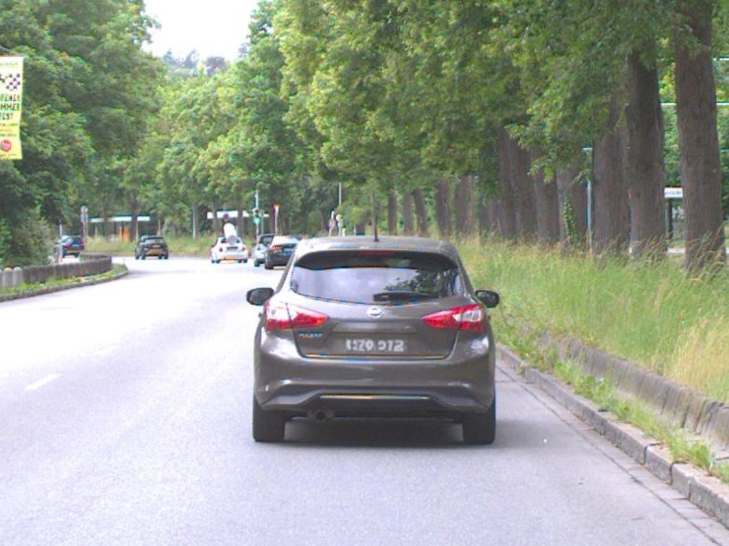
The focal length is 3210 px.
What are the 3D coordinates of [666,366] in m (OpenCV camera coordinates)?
(2.64, 0.80, 27.94)

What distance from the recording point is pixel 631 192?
56803 mm

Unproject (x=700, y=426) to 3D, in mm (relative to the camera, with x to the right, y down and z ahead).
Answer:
(2231, 1017, 21316)

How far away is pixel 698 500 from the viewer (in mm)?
18569

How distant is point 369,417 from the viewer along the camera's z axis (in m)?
23.0

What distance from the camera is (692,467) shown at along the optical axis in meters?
20.2

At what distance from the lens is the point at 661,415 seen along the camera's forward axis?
77.5 feet

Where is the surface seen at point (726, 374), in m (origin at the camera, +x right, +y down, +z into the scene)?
(2.74, 0.76, 24.21)

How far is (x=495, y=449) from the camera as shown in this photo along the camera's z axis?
22839 millimetres

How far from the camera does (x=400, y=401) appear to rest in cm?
2213

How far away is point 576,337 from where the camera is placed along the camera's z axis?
1482 inches

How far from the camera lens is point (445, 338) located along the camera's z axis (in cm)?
2228
